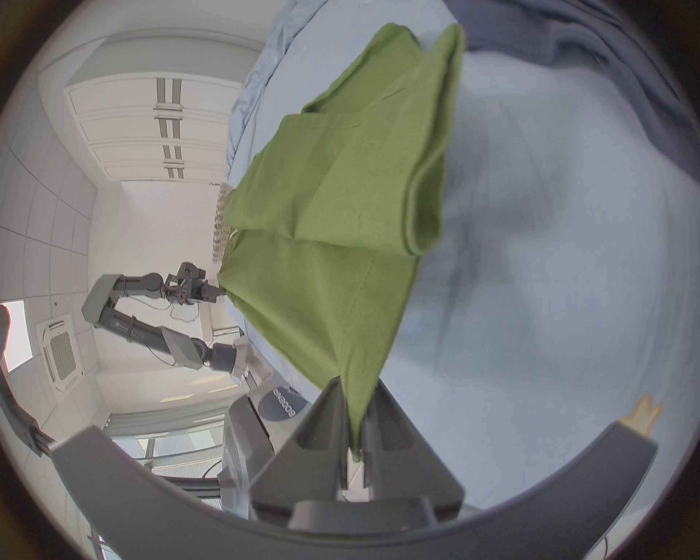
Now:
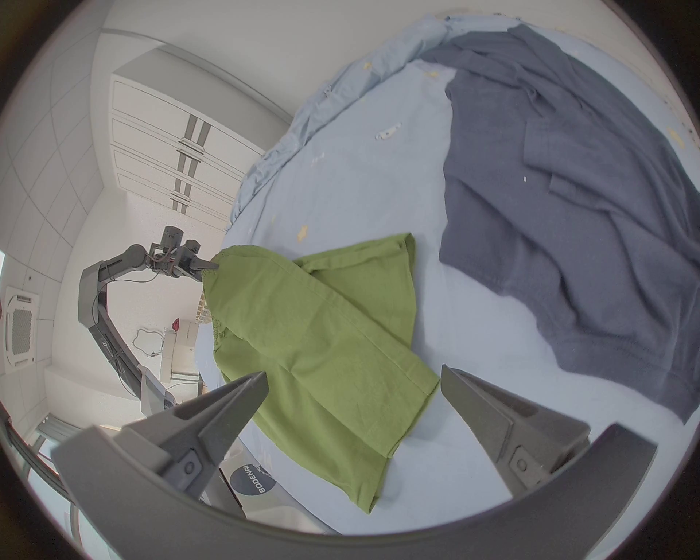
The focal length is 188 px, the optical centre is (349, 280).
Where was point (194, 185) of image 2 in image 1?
[183, 145]
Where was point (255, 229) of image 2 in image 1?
[249, 156]
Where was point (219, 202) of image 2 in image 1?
[213, 154]
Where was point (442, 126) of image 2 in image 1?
out of view
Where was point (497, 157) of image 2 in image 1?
out of view
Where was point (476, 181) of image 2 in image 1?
out of view
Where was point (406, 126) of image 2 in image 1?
out of view
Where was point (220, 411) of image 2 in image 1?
on the gripper
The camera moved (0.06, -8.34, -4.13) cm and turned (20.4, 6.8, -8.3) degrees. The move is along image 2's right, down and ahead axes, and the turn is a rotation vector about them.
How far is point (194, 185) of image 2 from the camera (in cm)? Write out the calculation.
In image 1: (183, 145)
Lens distortion: too large to triangulate
Estimated depth ≈ 139.4 cm
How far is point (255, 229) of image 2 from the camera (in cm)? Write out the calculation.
In image 1: (249, 156)
Lens distortion: too large to triangulate
Estimated depth ≈ 60.5 cm
